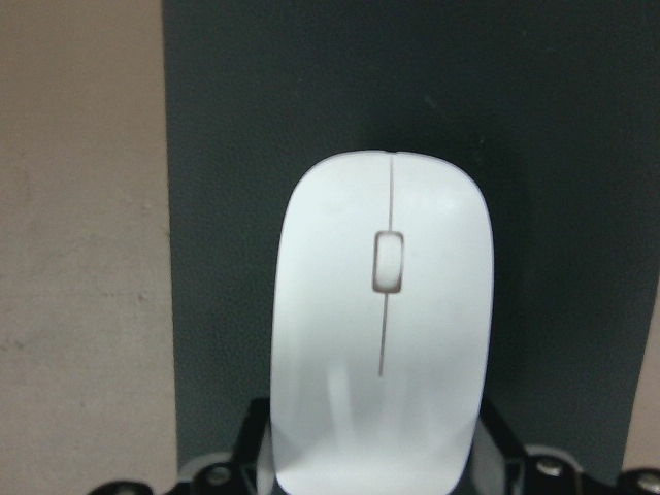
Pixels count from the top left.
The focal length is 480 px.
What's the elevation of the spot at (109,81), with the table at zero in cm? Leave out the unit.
0.0
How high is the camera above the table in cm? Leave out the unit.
15.8
